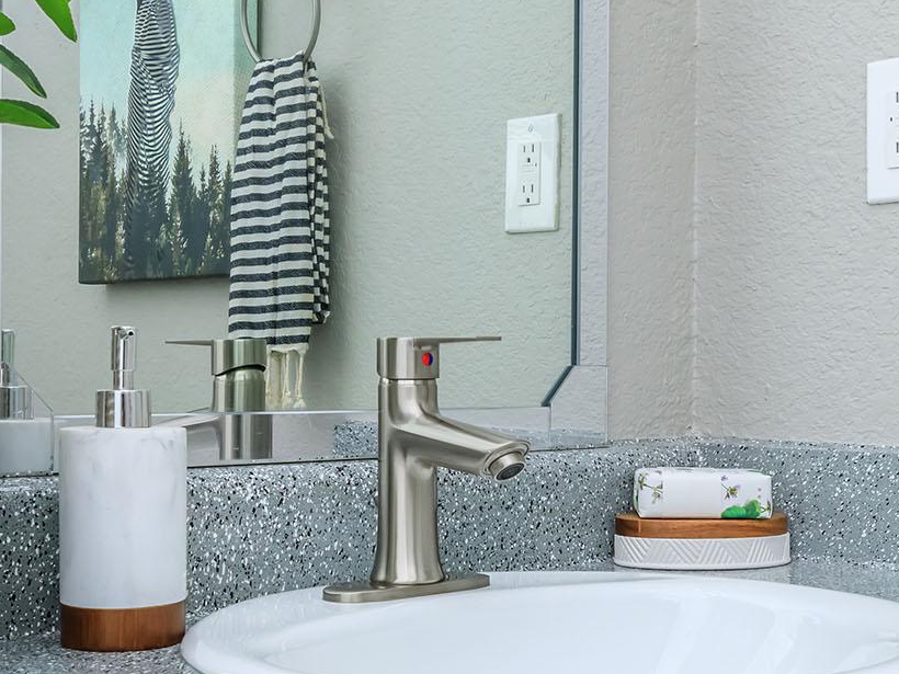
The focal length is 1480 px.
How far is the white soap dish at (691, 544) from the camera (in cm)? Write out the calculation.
Edges: (613, 540), (790, 540)
Real size: about 14.9 cm
Apparent size = 790 - 613 = 177 px
Depth = focal length * real size / apparent size = 1480 * 14.9 / 177 = 124.6 cm
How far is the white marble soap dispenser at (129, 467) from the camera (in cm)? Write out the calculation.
Edges: (121, 325), (121, 649)
Real size: about 19.0 cm
Apparent size = 649 - 325 = 324 px
Depth = focal length * real size / apparent size = 1480 * 19.0 / 324 = 86.8 cm
